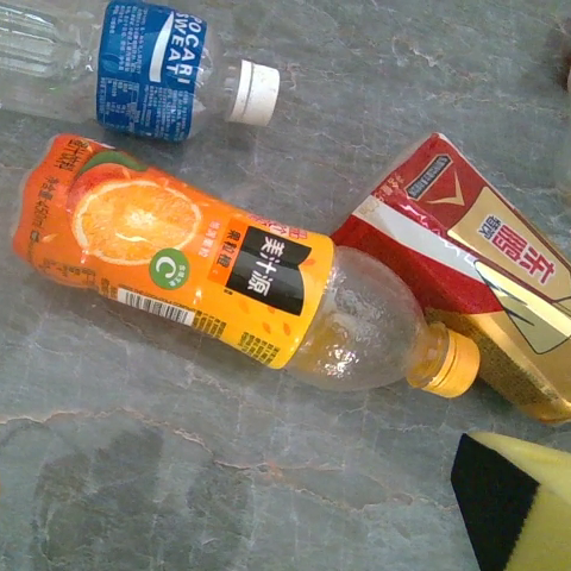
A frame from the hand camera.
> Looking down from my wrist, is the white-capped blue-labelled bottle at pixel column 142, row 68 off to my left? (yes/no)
yes
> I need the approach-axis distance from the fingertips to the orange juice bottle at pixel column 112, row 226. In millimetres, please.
102
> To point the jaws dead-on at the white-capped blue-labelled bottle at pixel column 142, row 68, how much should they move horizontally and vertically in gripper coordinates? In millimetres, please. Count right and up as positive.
-38, 69
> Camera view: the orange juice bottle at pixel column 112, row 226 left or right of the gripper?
left
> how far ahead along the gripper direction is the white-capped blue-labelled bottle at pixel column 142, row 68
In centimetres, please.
16.8
